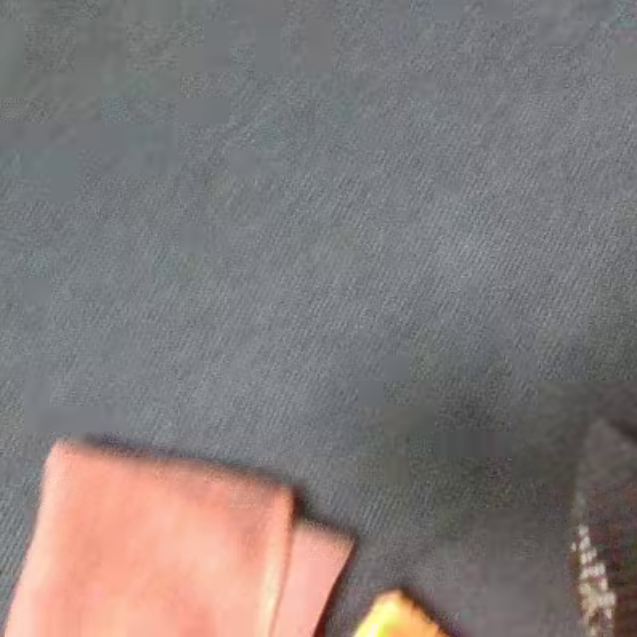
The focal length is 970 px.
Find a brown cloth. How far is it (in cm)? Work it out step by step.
Location: (150, 547)
Edges: (33, 538), (332, 586)
Size in the image = √((332 − 33)² + (586 − 538)²) = 303 px
Real size ≈ 9.6 cm
Distance = focal length × real size / size in the image = 970 × 9.6 / 303 = 30.7 cm
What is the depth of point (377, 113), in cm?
34.5
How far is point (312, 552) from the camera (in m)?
0.32
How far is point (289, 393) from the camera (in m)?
0.34
